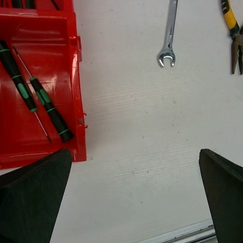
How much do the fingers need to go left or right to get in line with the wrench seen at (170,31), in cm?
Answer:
right: 5.1cm
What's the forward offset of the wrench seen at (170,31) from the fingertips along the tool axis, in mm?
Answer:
263mm
